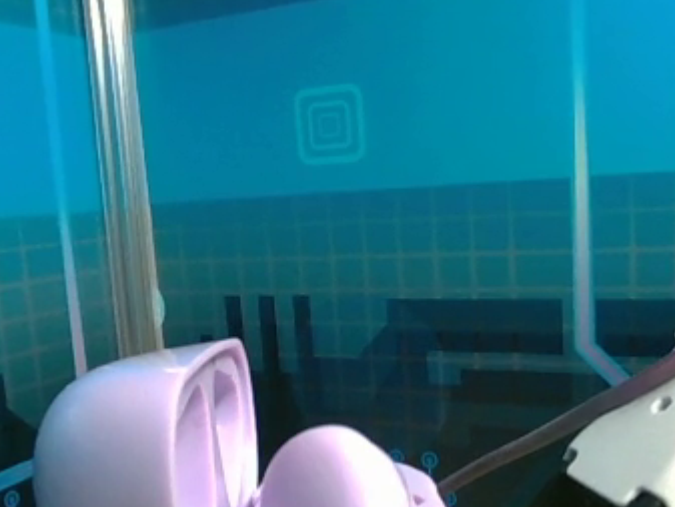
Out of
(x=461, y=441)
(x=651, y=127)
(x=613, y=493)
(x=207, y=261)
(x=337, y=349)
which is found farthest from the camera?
(x=207, y=261)

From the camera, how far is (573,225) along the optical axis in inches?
27.65

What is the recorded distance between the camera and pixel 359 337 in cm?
80.6

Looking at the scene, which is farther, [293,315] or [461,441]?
[293,315]

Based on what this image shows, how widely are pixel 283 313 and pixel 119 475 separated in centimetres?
78.6

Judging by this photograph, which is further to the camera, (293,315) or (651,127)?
(293,315)

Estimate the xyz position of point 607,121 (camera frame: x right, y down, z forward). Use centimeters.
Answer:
(23.5, -11.4, 68.2)

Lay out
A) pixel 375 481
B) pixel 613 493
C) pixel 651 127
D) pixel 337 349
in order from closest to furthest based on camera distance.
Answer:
pixel 375 481
pixel 613 493
pixel 651 127
pixel 337 349

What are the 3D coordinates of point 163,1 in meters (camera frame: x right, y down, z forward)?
(-0.190, -0.273, 0.869)

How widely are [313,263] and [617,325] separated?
1.016ft

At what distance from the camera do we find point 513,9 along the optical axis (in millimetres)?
709

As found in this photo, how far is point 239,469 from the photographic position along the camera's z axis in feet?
0.253

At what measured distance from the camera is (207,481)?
0.066m

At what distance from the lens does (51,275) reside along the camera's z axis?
0.821 meters

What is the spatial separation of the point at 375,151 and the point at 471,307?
0.180m

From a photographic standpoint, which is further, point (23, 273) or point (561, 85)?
point (23, 273)

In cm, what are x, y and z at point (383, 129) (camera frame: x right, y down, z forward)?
(4.5, -12.0, 77.4)

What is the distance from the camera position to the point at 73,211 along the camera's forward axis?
855 millimetres

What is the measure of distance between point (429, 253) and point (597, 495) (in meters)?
0.526

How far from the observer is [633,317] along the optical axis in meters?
0.686

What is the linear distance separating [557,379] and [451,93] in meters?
0.285

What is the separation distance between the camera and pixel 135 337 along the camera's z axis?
90.3cm

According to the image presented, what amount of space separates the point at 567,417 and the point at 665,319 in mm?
441
